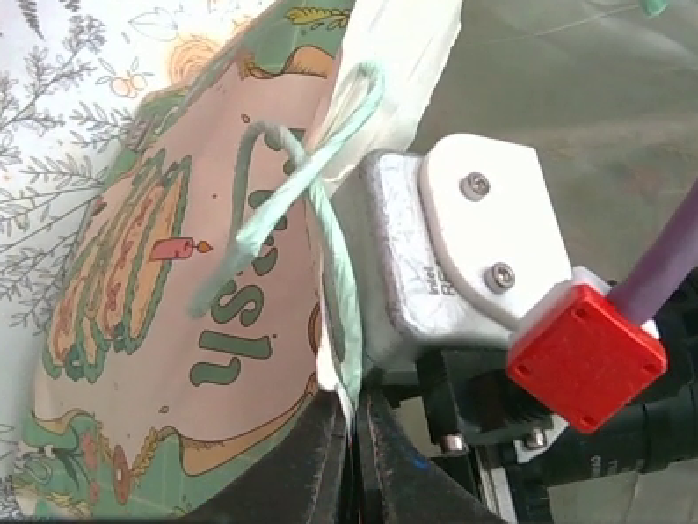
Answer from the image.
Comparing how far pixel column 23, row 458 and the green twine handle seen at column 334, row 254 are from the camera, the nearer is the green twine handle seen at column 334, row 254.
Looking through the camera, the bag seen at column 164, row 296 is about 19.2 centimeters away.
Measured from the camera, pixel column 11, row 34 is 31.5 centimeters away.
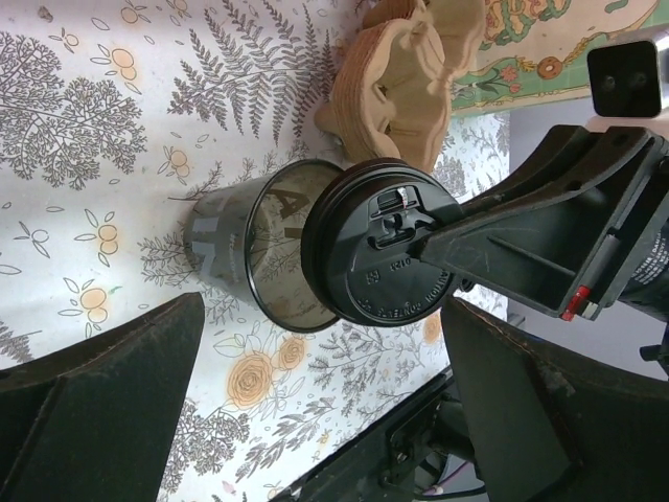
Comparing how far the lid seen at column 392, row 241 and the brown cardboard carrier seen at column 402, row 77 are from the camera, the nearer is the lid.
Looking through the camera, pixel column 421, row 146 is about 32.8 centimeters away.
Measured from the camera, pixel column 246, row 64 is 27.8 centimeters away.
